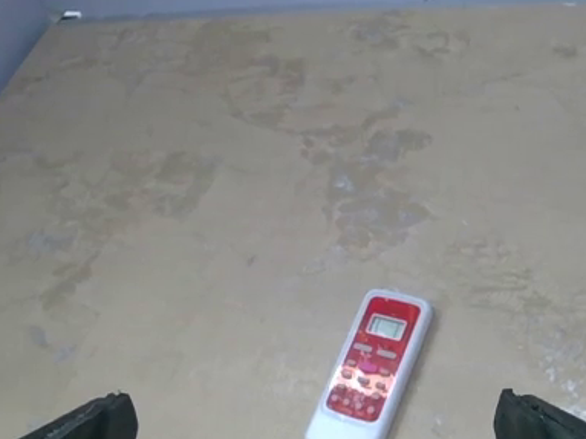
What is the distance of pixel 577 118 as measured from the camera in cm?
56.3

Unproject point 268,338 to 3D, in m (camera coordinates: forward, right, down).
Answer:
(0.534, -0.019, 0.097)

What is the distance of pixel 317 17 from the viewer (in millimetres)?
767

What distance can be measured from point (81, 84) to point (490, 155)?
0.52 m

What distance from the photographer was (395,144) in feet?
2.01

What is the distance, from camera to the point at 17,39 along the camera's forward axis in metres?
0.96

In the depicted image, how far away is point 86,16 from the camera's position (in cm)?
98.5

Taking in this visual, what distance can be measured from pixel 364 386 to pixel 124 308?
0.25m

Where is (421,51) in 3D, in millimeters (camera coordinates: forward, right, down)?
(676, 130, -168)

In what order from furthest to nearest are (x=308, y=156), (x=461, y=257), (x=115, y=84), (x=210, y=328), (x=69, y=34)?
(x=69, y=34)
(x=115, y=84)
(x=308, y=156)
(x=210, y=328)
(x=461, y=257)

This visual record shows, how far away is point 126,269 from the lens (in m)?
0.63

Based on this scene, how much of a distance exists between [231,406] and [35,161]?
427 millimetres

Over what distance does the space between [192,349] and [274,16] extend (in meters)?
0.43

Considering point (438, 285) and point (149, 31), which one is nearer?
point (438, 285)

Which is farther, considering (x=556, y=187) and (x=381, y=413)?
(x=556, y=187)

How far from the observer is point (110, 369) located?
1.871ft

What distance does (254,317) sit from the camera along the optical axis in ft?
1.81

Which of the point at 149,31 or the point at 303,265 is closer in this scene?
the point at 303,265

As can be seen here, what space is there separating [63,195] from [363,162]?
336 mm

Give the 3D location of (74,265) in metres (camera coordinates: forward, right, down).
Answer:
(0.662, -0.215, 0.046)

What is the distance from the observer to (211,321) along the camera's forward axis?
564 mm

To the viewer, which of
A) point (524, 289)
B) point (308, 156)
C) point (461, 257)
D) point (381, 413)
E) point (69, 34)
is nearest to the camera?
point (381, 413)

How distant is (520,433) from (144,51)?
795mm
